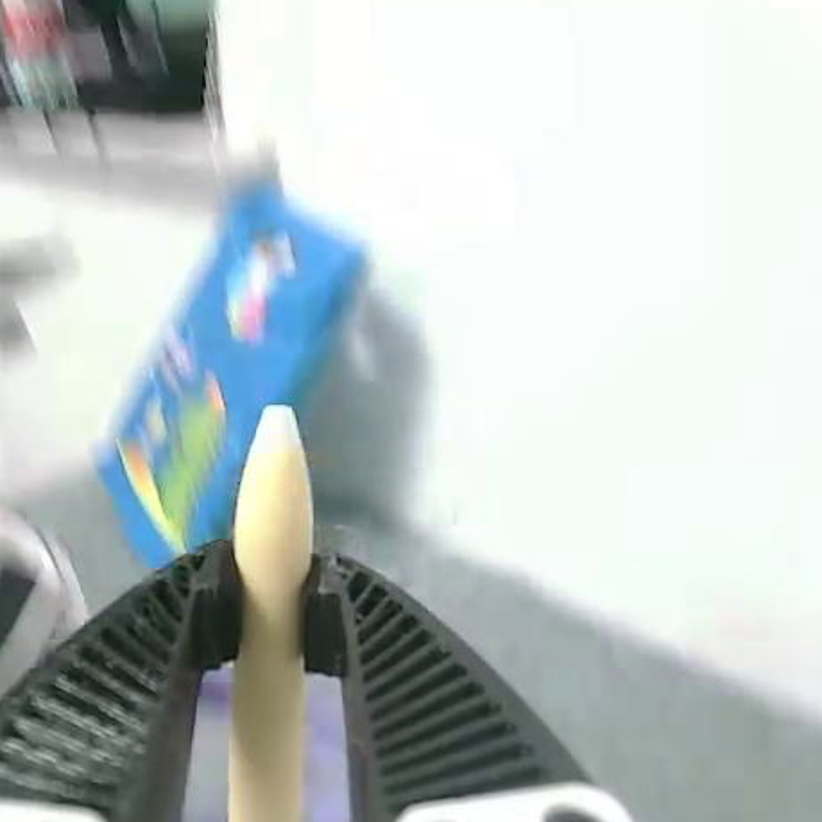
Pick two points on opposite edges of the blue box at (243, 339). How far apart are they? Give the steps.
Real span ≈ 28.3 cm
Endpoints: (138, 552), (306, 215)
Span in pixels = √((306 - 138)² + (552 - 215)²) = 377 px
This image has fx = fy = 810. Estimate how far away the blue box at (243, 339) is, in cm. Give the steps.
Depth = focal length × real span / span in pixels = 810 × 28.3 / 377 = 60.8 cm
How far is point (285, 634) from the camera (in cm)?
12.3
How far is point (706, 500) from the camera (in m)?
0.475
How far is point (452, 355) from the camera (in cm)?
57.3
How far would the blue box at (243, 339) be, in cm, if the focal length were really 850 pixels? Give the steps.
Depth = focal length × real span / span in pixels = 850 × 28.3 / 377 = 63.8 cm
